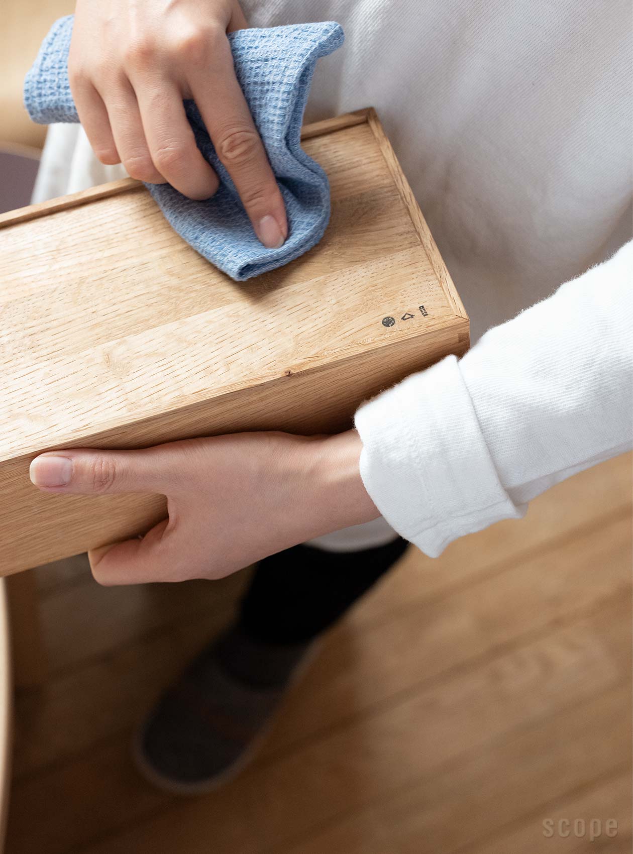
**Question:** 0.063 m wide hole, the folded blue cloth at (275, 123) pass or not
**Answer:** No.

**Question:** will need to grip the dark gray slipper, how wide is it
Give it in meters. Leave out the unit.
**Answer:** 0.097

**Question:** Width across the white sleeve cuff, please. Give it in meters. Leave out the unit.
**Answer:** 0.082

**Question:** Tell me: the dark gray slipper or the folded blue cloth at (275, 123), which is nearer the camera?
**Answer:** folded blue cloth

